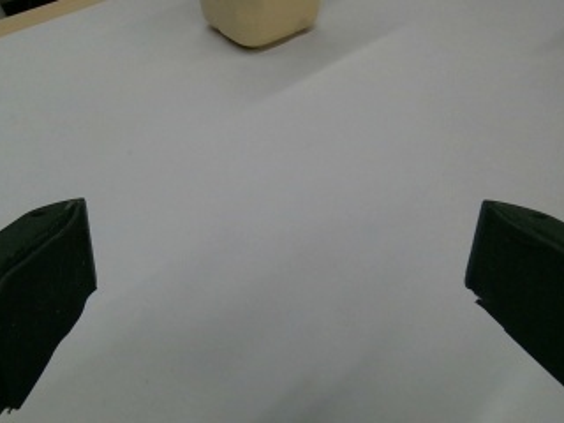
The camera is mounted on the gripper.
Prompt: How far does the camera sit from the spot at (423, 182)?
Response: 0.218 metres.

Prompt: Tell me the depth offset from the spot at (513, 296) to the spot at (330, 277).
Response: 0.096 metres.

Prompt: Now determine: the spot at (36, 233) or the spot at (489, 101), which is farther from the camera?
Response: The spot at (489, 101).

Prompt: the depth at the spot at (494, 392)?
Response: 0.150 metres.

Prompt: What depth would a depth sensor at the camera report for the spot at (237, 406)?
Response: 0.144 metres.

